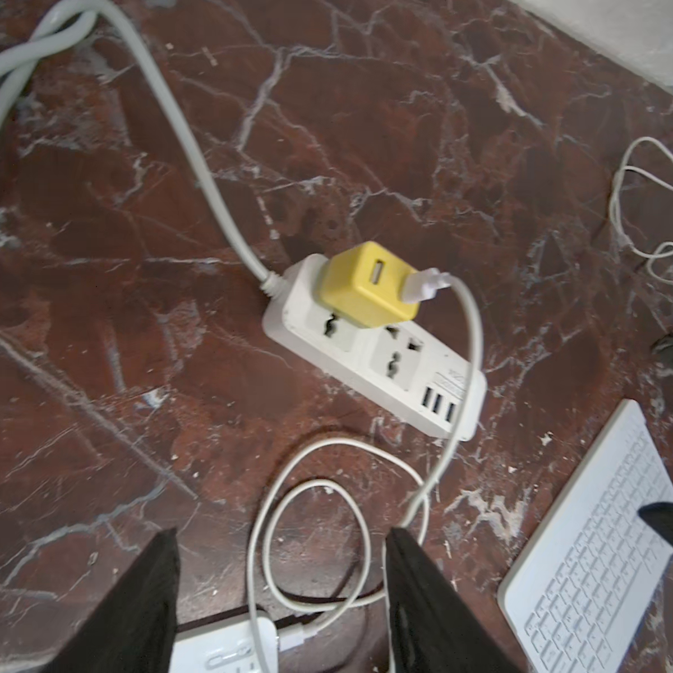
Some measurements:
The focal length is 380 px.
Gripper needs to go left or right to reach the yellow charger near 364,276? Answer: Right.
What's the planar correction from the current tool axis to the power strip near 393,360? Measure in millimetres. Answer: Right: 71 millimetres, down: 32 millimetres.
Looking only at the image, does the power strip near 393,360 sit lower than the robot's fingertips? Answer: No.
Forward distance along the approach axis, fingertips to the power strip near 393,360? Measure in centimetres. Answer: 14.2 centimetres.
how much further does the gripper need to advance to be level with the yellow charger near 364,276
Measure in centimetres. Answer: 10.9 centimetres.
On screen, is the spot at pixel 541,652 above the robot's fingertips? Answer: No.
